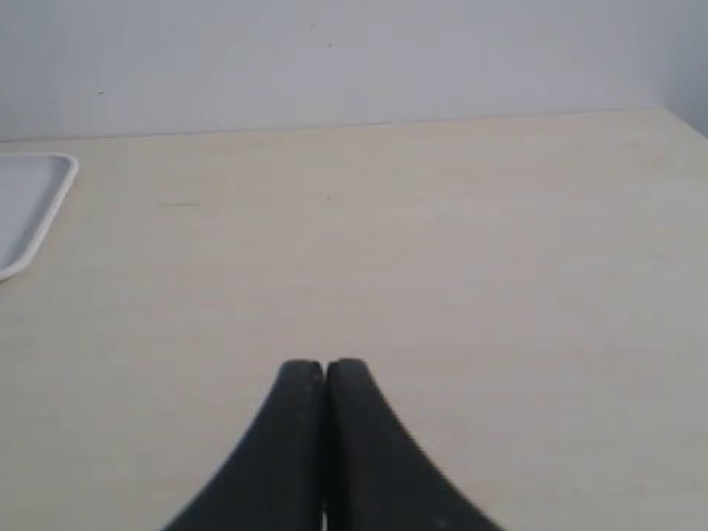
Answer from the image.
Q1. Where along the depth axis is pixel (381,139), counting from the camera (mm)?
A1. about 677 mm

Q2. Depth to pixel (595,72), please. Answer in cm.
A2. about 70.8 cm

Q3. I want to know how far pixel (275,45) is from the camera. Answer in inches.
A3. about 25.6 in

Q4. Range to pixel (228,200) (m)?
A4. about 0.576 m

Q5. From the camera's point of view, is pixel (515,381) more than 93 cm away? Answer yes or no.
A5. no

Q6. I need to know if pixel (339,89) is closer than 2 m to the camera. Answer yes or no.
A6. yes

